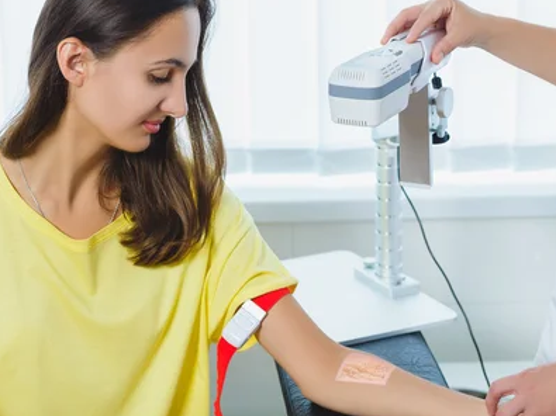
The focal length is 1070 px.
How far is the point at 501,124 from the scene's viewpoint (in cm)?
215

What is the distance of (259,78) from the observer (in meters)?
2.10

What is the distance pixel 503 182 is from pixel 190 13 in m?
1.01

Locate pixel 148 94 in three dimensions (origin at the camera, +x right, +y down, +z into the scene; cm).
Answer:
(-16, -14, 133)

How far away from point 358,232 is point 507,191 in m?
0.31

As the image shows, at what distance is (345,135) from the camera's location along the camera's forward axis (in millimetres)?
2143

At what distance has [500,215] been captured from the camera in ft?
7.02

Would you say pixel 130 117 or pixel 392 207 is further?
pixel 392 207

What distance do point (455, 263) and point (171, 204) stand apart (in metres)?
0.88

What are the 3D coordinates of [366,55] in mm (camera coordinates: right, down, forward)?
(106, -183, 1295)

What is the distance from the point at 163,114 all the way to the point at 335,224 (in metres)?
0.83

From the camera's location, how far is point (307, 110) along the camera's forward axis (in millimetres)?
2128

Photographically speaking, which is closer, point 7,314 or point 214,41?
point 7,314

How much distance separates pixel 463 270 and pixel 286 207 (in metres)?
0.39

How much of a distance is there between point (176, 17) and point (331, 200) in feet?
2.73

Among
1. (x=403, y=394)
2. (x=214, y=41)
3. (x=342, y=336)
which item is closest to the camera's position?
(x=403, y=394)

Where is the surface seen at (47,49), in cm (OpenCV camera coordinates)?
(-29, -20, 137)

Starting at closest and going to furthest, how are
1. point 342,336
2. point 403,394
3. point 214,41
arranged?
point 403,394 → point 342,336 → point 214,41

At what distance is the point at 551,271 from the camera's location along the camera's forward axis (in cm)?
219

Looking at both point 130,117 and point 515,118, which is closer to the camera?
point 130,117

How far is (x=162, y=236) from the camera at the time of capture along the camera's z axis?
1425mm

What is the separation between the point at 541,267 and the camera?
2186 mm

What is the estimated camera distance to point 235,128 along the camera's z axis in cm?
213
